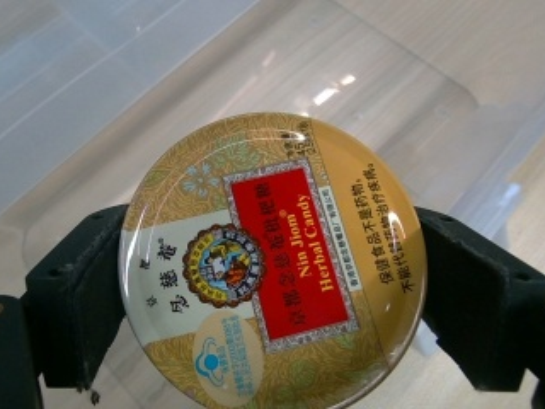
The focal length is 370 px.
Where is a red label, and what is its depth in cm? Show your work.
Pixel: (300, 293)
Edges: (268, 175), (309, 329)
Size in pixels = √((309 − 268)² + (329 − 175)²) = 159 px
Actual size ≈ 3.4 cm
Depth = focal length × actual size ÷ size in pixels = 370 × 3.4 ÷ 159 = 7.9 cm
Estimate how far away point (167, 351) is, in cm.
7.6
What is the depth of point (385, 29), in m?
0.288
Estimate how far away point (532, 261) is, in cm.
23.1
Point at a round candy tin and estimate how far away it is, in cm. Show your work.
Pixel: (275, 259)
Edges: (121, 259), (424, 259)
Size in pixels = 424 − 121 = 303 px
Actual size ≈ 6.6 cm
Depth = focal length × actual size ÷ size in pixels = 370 × 6.6 ÷ 303 = 8.1 cm
